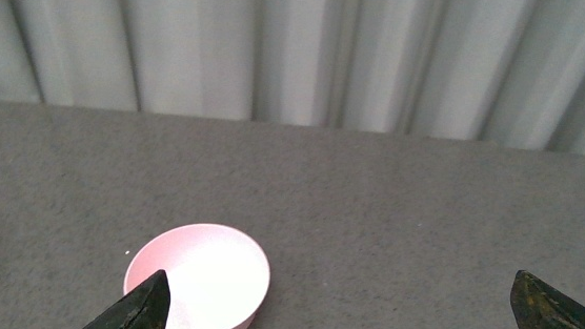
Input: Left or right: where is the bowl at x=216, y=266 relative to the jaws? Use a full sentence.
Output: The side of the gripper that the bowl is on is the left.
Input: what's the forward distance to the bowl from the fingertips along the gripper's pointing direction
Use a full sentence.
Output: Moving straight along its axis, the tool tip reaches the level of the bowl after 249 millimetres.
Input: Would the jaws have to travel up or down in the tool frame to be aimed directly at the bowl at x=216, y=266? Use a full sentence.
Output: To aim directly at the bowl at x=216, y=266, the end effector must shift, in its own frame, down.
